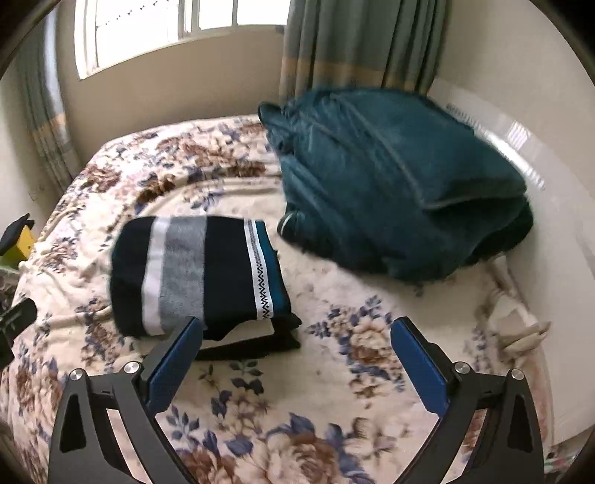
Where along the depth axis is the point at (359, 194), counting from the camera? 540 mm
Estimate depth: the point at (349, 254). 545 mm
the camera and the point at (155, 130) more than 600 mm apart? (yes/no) yes
